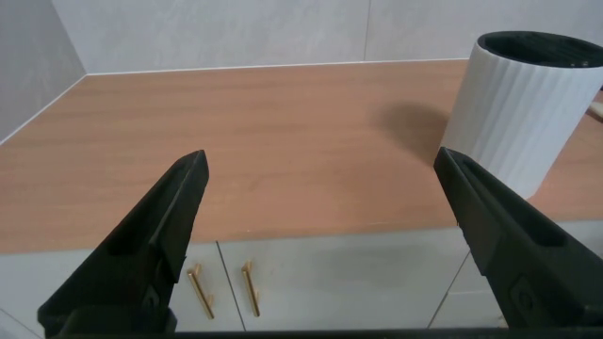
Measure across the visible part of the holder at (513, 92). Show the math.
Real size: about 14.1 cm
Opposite edges: (468, 64), (574, 129)
Size in pixels = sqrt((574 - 468)^2 + (129 - 64)^2) = 124 px
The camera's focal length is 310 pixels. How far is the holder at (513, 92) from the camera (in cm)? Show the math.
Distance = focal length * real size / size in pixels = 310 * 14.1 / 124 = 35.2 cm
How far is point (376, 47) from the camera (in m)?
0.833
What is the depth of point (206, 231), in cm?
40.2
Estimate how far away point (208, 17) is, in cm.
75.5
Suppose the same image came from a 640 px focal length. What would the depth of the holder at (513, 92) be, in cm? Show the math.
Distance = focal length * real size / size in pixels = 640 * 14.1 / 124 = 72.8 cm
